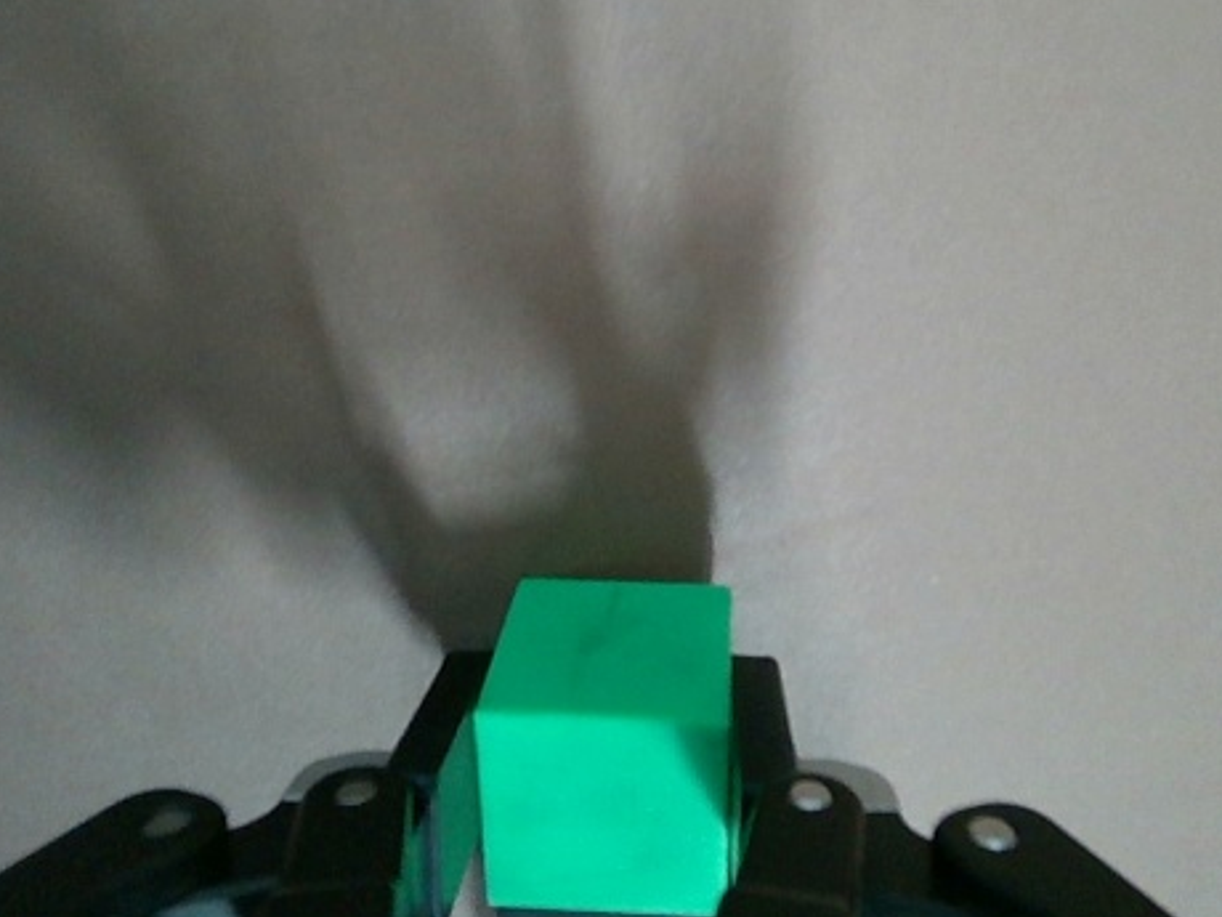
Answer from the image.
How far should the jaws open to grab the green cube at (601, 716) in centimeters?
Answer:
Approximately 3.2 cm.
